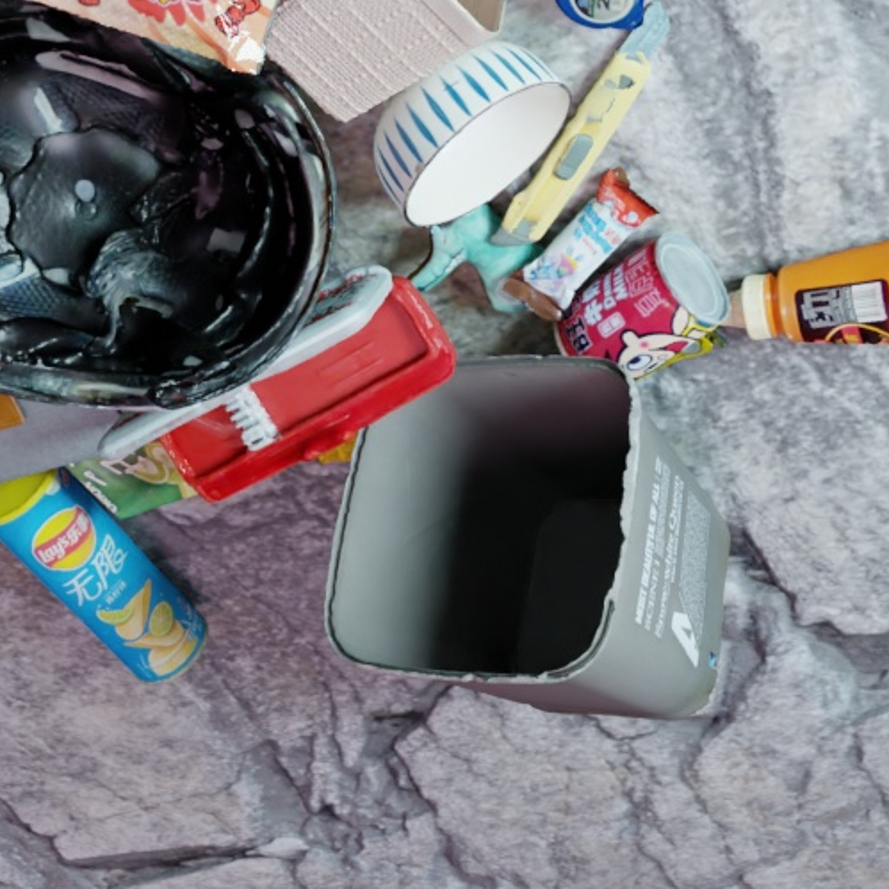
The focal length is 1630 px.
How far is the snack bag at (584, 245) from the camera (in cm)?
99.6
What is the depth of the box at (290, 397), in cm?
98.6
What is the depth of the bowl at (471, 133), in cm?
91.5
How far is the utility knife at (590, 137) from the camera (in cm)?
95.3
